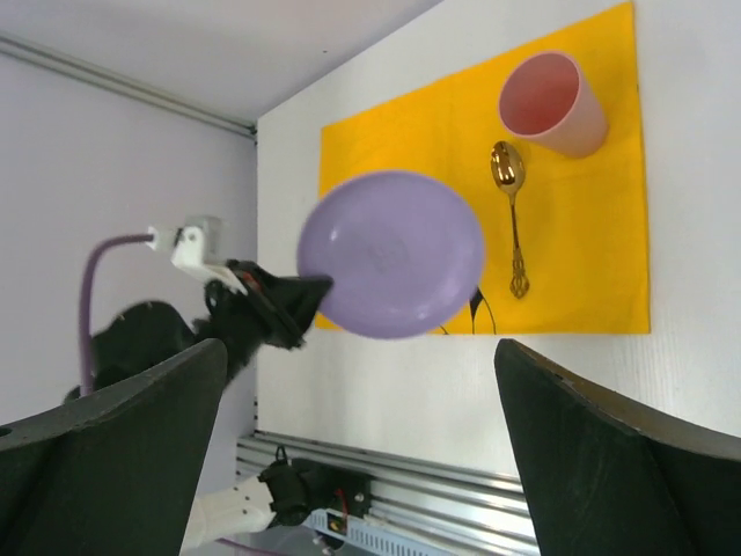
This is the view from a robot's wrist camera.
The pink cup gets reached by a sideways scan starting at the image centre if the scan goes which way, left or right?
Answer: right
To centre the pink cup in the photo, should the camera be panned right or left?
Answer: right
